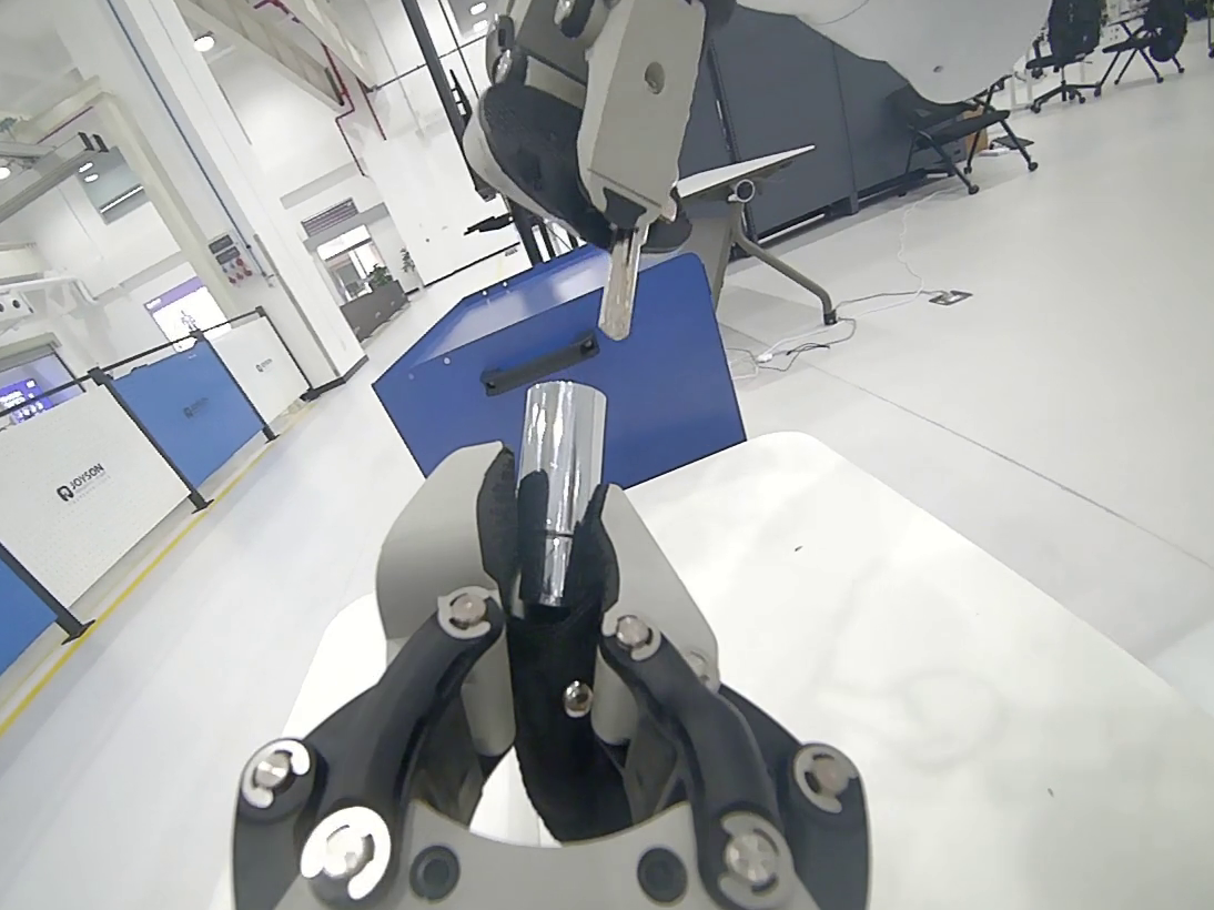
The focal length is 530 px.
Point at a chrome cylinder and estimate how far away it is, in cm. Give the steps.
Location: (564, 431)
Edges: (548, 604), (567, 380)
Size in pixels = sqrt((567 - 548)^2 + (604 - 380)^2) = 225 px
Real size ≈ 5.6 cm
Depth = focal length * real size / size in pixels = 530 * 5.6 / 225 = 13.2 cm
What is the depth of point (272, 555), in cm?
262.1
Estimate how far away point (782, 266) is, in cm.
237.2
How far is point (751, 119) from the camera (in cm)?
324.7
